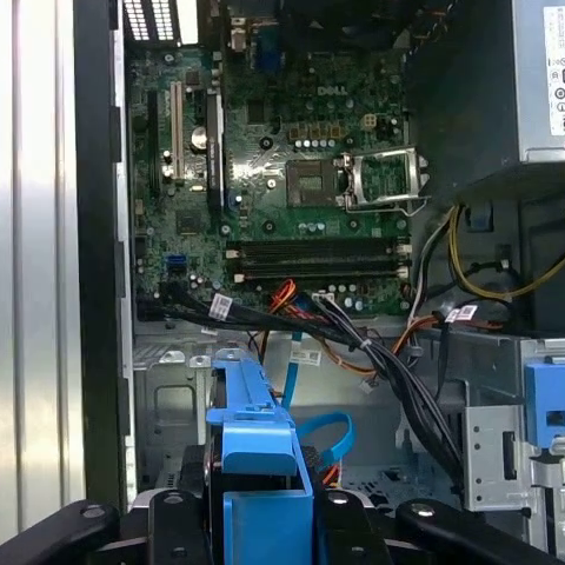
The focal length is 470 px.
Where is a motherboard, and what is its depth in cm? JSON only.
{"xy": [247, 134], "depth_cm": 41.7}
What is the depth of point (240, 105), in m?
0.418
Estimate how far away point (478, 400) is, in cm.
31.3
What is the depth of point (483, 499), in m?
0.269
